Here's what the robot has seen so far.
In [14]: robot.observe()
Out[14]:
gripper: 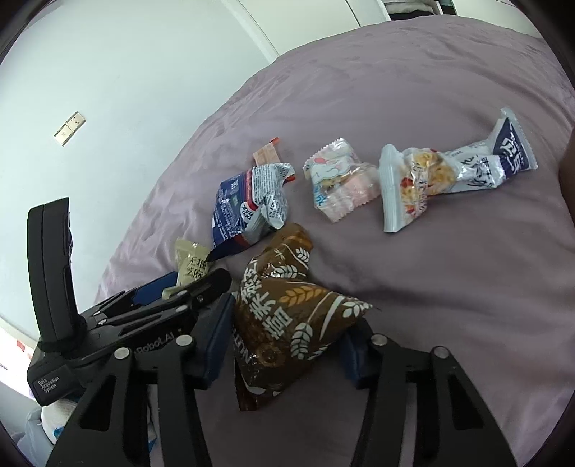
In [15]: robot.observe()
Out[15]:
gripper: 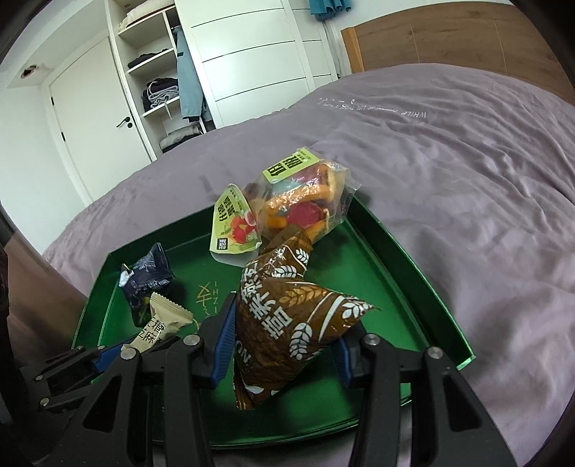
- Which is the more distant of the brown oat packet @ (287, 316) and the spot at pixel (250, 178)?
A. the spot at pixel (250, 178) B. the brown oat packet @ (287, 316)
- A
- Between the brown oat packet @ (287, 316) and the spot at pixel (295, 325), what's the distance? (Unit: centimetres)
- 0.5 centimetres
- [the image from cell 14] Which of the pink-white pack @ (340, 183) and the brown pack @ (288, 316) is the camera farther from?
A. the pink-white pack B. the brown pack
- A
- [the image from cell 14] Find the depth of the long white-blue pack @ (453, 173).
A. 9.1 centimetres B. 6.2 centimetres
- A
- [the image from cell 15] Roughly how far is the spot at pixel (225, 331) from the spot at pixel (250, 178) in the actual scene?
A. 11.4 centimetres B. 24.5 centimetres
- B
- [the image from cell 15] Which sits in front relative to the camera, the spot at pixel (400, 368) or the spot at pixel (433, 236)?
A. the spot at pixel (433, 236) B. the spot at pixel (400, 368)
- B
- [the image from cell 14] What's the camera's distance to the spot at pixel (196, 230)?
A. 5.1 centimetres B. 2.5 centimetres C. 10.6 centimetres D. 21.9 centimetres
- D
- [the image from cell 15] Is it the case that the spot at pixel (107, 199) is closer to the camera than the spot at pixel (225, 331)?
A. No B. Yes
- A
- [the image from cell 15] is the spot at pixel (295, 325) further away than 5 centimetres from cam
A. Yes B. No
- A
